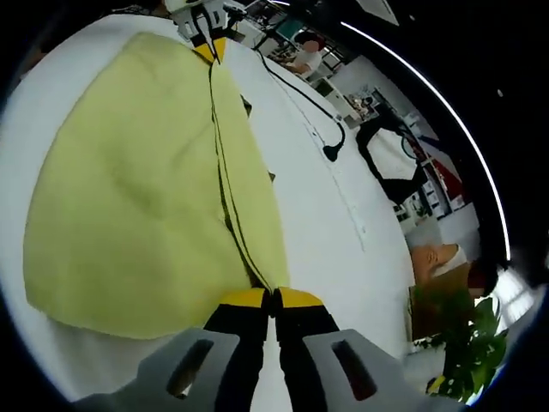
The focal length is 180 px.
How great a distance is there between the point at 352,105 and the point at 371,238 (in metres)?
4.22

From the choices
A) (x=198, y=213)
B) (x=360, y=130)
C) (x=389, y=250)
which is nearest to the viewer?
(x=198, y=213)

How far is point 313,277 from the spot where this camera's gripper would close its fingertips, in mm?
55

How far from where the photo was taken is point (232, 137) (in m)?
0.17

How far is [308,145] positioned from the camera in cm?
31.5

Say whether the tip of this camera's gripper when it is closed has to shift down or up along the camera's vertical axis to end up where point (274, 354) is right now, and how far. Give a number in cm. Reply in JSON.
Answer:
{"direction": "down", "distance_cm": 5.9}

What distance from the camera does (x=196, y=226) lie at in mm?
108

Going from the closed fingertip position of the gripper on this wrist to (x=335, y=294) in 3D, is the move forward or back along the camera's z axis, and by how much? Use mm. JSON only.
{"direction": "forward", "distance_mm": 53}

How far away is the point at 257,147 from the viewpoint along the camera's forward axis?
18.7 centimetres

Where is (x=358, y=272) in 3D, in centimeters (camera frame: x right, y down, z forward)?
(13.0, 10.1, 23.8)

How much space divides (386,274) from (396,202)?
1.896 ft

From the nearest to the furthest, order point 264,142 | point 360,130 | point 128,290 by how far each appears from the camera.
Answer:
point 128,290 → point 264,142 → point 360,130

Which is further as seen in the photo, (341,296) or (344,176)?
(344,176)

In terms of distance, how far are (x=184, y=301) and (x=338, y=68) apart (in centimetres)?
694.9

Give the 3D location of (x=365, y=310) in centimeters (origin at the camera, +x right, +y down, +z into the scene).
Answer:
(13.8, 15.5, 20.9)

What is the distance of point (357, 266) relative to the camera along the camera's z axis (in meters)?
0.24

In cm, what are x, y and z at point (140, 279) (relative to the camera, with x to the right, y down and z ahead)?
(-7.0, 3.9, 7.1)

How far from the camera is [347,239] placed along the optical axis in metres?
0.26

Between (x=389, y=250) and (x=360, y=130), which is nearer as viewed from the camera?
(x=389, y=250)

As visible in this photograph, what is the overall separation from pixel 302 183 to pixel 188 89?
0.19 metres

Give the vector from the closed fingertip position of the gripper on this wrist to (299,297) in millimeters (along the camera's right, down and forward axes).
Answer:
(4, -5, -37)

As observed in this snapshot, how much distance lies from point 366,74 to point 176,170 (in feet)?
21.44

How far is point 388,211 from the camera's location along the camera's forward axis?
0.60 meters

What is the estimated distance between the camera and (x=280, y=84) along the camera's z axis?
0.42 m

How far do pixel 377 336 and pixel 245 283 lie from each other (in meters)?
0.27

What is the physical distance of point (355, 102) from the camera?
11.315 ft

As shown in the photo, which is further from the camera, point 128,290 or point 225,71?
point 225,71
